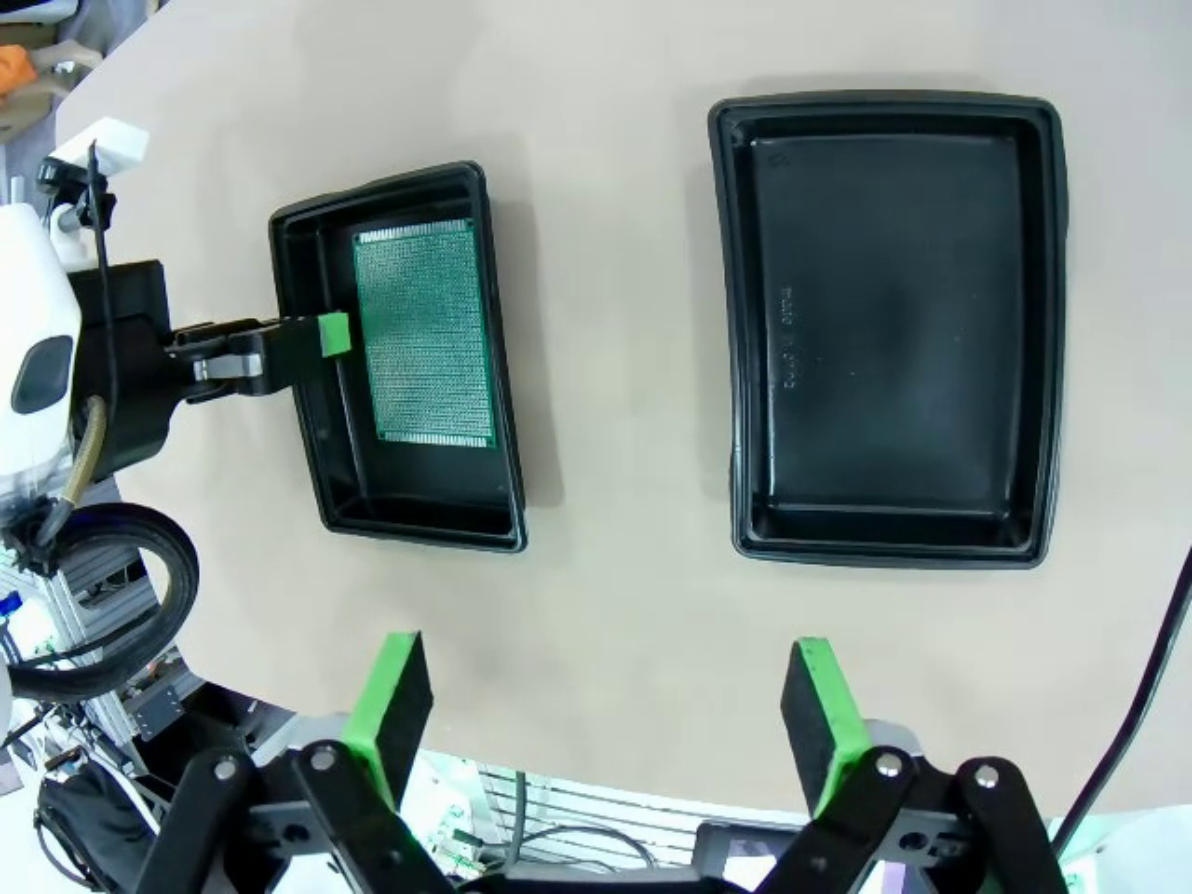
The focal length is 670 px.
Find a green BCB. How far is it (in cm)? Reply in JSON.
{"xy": [425, 336], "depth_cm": 34.1}
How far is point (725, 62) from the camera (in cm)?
24.3
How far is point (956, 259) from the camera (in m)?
0.24
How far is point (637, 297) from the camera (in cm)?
29.5
